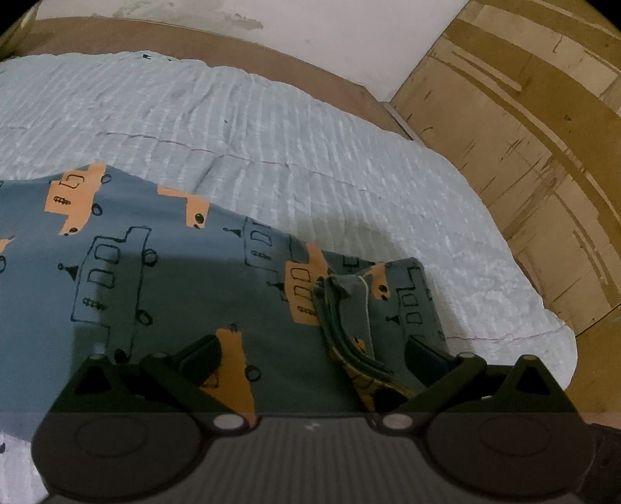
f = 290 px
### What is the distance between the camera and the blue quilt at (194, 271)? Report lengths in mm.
About 172 millimetres.

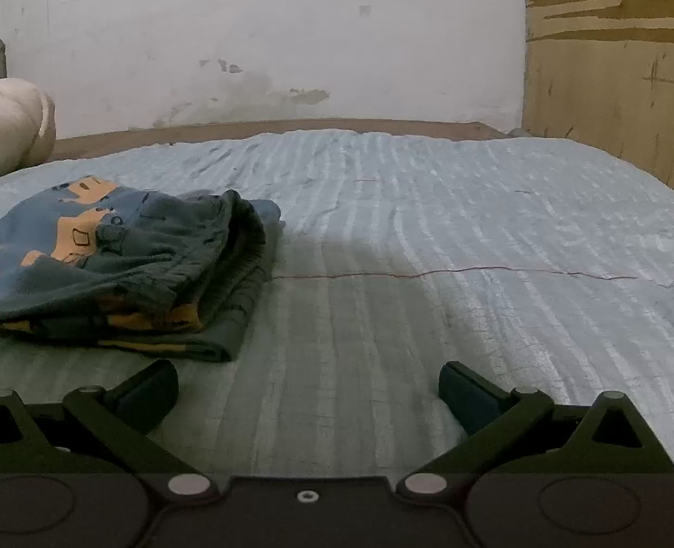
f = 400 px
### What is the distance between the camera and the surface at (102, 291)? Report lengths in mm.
About 140 millimetres.

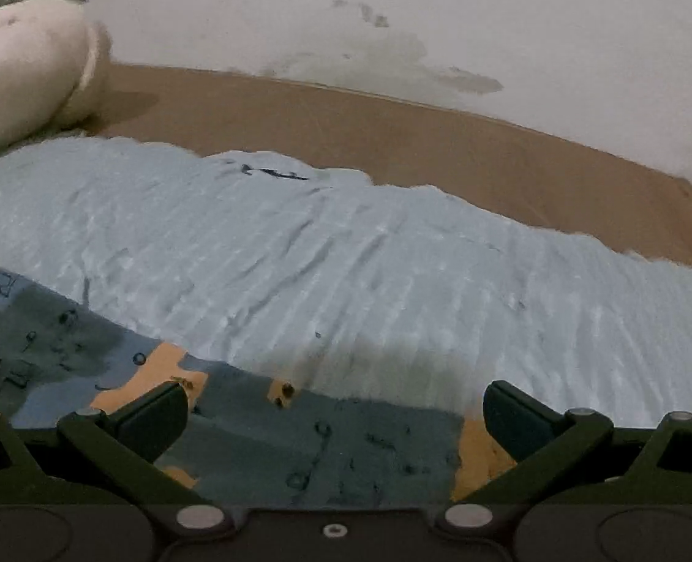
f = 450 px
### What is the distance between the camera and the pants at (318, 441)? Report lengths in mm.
About 220 millimetres.

